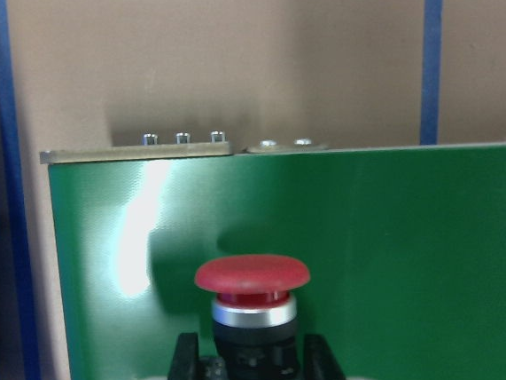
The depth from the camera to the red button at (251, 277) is 14 centimetres.
